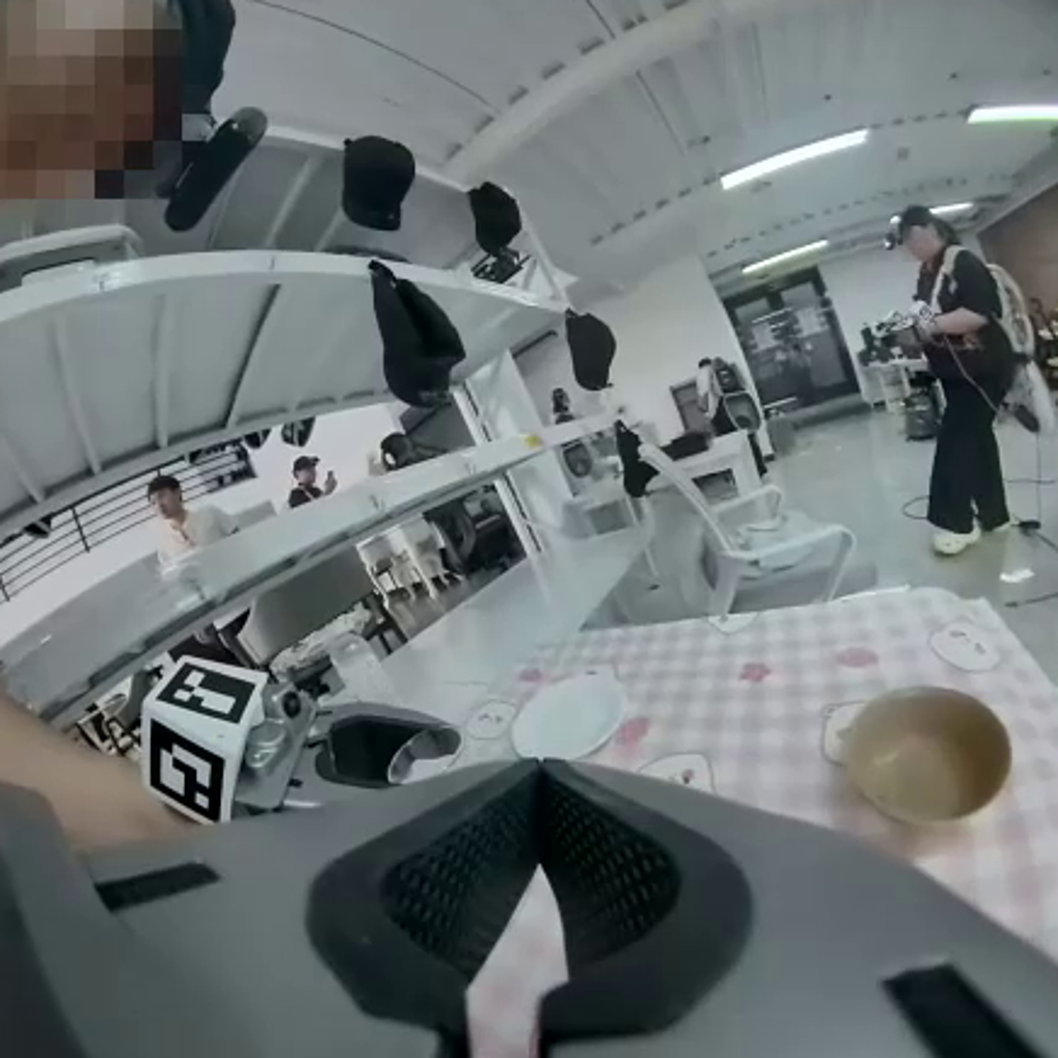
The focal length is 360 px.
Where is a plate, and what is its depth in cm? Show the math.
Pixel: (571, 719)
Endpoints: (514, 740), (625, 699)
Span in the image = √((625 - 514)² + (740 - 699)²) = 118 px
Actual span ≈ 15.4 cm
Depth = focal length × actual span / span in the image = 360 × 15.4 / 118 = 47.0 cm
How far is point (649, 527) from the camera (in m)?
1.318
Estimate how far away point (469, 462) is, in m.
0.635
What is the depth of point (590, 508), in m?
1.670
